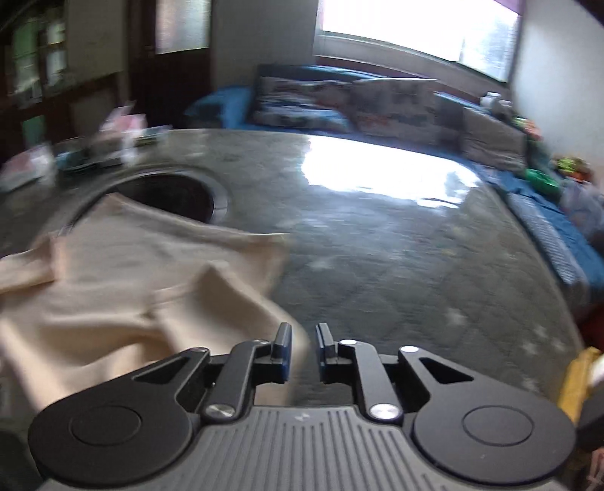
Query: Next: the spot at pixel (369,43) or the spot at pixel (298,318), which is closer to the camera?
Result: the spot at pixel (298,318)
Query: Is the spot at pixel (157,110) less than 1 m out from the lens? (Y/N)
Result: N
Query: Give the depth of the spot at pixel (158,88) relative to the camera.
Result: approximately 2.05 m
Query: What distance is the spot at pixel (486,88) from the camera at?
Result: approximately 2.14 m
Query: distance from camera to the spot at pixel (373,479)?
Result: approximately 0.04 m
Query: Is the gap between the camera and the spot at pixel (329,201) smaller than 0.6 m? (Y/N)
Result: Y
